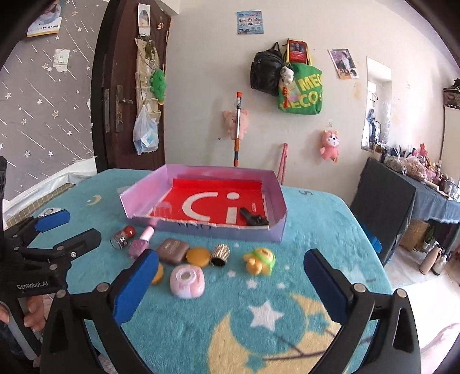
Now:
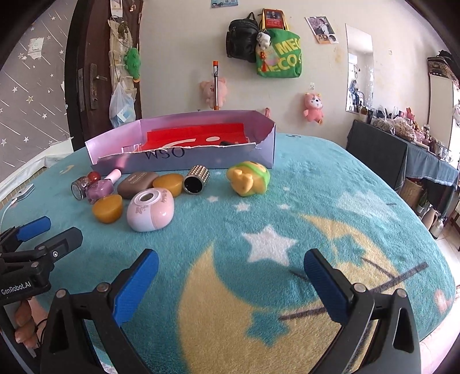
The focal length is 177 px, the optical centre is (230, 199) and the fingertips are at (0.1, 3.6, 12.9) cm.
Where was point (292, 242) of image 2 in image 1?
[280, 315]
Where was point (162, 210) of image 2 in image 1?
[197, 287]
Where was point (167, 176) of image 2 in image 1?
[197, 250]
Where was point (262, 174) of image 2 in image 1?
[269, 262]
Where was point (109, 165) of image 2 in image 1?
[143, 222]
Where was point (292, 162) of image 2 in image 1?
[298, 234]
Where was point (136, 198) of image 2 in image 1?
[177, 274]
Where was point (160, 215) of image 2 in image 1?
[196, 290]
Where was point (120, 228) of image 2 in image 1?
[163, 291]
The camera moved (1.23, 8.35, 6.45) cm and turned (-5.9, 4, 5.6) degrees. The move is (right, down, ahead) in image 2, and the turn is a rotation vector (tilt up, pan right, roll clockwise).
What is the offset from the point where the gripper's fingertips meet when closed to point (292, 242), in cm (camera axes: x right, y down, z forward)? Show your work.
Match in image 1: (280, 315)
Lens distortion: too large to triangulate
Depth by eye ≈ 13.1 cm
Right of the camera ≈ 4.9 cm
Down from the camera ≈ 3.4 cm
Offset = (right, down, depth) − fingertips = (4.9, 3.4, 13.1) − (0.1, 3.6, 12.9) = (4.8, -0.2, 0.2) cm
Would the fingertips close on that exact spot? maybe
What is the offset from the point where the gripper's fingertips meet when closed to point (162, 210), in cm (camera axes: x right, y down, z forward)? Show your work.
Match in image 1: (197, 287)
Lens distortion: too large to triangulate
Depth by eye ≈ 13.7 cm
Right of the camera ≈ -5.6 cm
Down from the camera ≈ 0.9 cm
Offset = (right, down, depth) − fingertips = (-5.6, 0.9, 13.7) − (0.1, 3.6, 12.9) = (-5.7, -2.7, 0.8) cm
Would the fingertips close on that exact spot? no
